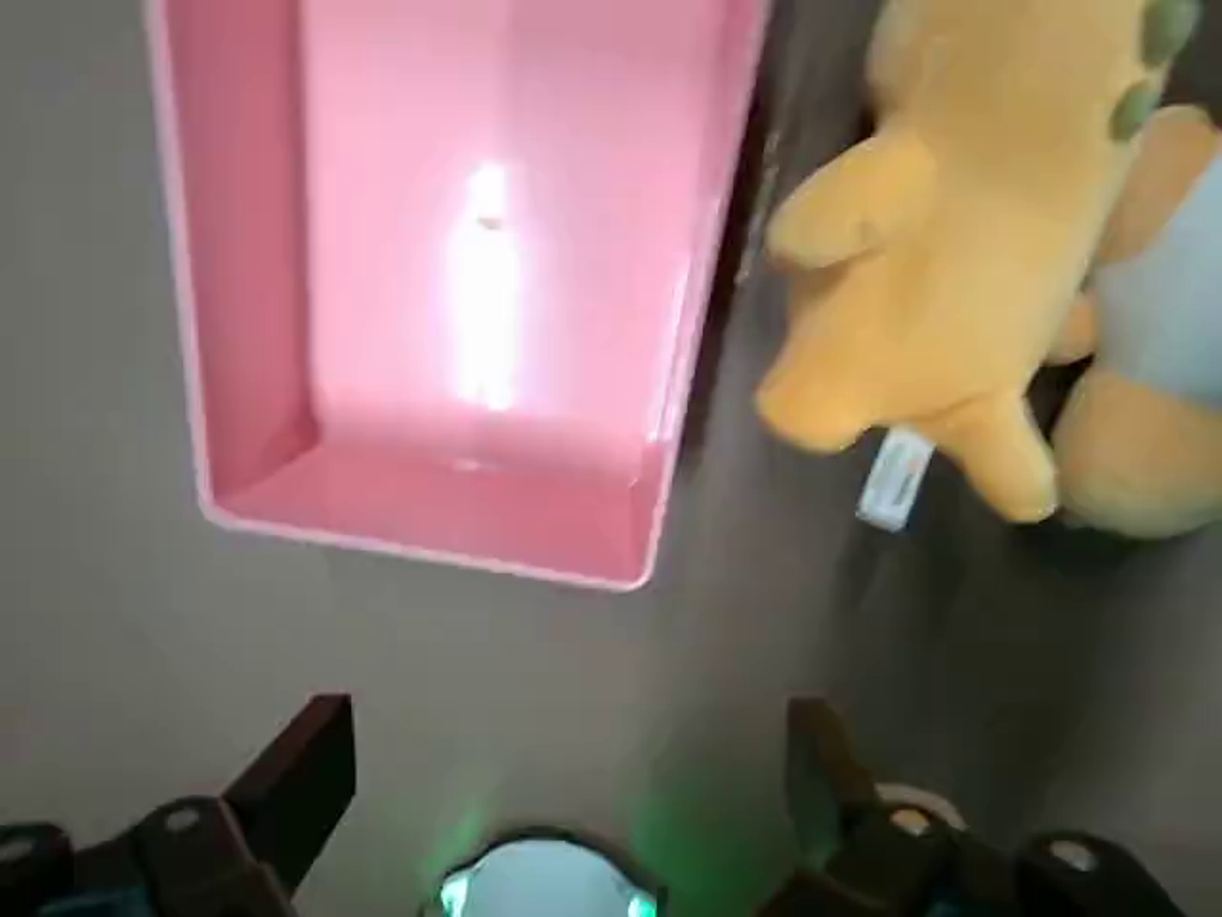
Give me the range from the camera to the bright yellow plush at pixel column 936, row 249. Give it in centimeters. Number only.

30.7

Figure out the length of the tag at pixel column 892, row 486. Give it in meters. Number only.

0.047

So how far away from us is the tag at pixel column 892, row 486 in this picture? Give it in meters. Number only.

0.341

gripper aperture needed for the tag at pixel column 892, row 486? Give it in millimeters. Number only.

23

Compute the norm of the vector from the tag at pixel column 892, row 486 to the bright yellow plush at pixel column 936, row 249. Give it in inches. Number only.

4.1

